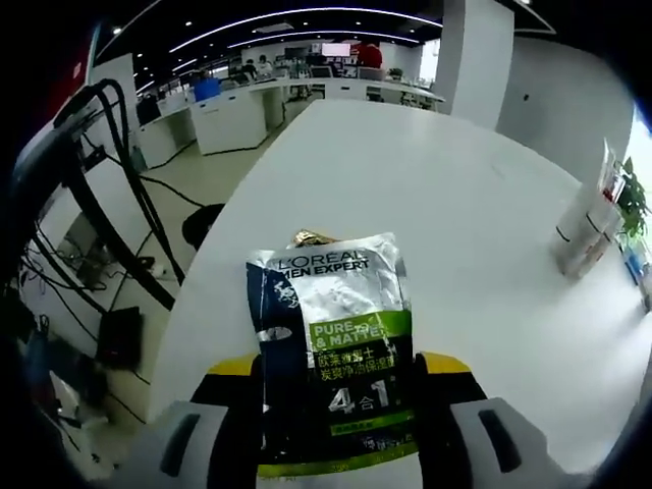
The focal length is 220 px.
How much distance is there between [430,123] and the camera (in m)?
0.502

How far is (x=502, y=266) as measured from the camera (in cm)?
16.6

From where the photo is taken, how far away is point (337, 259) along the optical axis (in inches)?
6.16

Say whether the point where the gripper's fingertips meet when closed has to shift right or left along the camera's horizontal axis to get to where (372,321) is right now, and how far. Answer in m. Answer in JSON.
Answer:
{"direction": "right", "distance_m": 0.025}

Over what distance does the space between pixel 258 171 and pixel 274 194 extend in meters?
0.072

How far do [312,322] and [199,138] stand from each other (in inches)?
109.75

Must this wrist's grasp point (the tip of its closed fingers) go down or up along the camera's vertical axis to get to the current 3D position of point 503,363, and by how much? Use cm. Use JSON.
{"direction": "down", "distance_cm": 2.7}

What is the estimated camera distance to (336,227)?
0.631ft

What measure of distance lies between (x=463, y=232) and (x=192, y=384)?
26.7 cm

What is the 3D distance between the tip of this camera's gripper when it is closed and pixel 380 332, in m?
0.030

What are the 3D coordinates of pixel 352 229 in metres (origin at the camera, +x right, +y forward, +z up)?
(0.015, 0.191, 0.025)

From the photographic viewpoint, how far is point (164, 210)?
55.53 inches

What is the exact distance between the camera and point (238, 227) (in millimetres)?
192

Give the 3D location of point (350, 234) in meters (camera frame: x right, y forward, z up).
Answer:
(0.013, 0.187, 0.020)

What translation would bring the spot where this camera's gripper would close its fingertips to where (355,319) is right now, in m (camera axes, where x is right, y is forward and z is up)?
(0.014, 0.005, 0.012)

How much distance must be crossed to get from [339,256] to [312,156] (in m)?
0.206

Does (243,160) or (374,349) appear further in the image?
(243,160)

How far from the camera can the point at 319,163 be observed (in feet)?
0.912

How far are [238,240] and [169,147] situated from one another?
3.361m

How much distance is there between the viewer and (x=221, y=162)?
1.917 meters

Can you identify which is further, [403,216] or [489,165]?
[489,165]

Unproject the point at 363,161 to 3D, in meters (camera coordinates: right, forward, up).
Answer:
(0.039, 0.285, 0.137)

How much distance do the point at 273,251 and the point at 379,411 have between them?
0.134 meters

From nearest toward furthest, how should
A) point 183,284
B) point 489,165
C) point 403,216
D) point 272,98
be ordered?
1. point 183,284
2. point 403,216
3. point 489,165
4. point 272,98

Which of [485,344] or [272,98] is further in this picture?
[272,98]

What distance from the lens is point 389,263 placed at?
15.5cm

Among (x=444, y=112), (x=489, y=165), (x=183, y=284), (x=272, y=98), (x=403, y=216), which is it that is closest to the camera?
(x=183, y=284)
